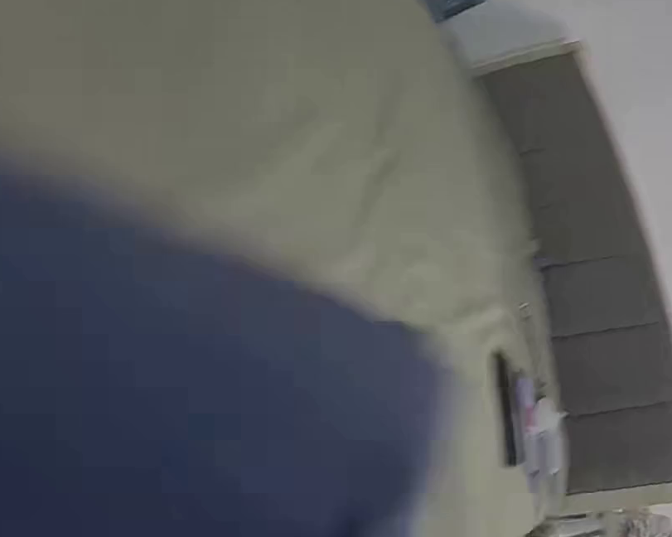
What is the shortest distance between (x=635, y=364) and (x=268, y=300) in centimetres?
90.3

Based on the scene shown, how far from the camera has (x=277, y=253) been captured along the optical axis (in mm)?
188

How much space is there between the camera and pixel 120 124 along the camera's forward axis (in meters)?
0.134

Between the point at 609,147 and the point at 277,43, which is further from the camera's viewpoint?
the point at 609,147

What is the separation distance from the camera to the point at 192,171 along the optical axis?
0.158 metres

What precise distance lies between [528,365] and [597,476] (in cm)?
30.5

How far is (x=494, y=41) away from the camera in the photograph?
1.235 meters

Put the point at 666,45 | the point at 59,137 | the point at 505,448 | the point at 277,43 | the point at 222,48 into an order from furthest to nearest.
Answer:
the point at 666,45
the point at 505,448
the point at 277,43
the point at 222,48
the point at 59,137

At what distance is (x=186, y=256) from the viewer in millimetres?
139

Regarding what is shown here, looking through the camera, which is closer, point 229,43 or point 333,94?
point 229,43

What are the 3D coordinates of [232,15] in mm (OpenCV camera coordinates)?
(-51, -122, 206)

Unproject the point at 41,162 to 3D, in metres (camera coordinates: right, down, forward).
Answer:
(-0.073, -0.030, 0.104)

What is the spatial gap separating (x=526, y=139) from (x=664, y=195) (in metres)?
1.347

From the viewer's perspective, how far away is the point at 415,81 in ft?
1.685

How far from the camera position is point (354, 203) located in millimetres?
272

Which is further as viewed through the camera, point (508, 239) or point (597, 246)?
point (597, 246)

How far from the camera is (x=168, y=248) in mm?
134

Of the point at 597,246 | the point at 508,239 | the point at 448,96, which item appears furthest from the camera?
the point at 597,246

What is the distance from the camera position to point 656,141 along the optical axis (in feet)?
5.145

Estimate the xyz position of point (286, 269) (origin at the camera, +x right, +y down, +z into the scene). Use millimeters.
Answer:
(-20, 0, 190)

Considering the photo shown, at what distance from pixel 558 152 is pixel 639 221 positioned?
0.842 ft

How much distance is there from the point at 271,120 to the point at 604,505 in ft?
3.004

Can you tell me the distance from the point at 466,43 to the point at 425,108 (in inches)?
35.88
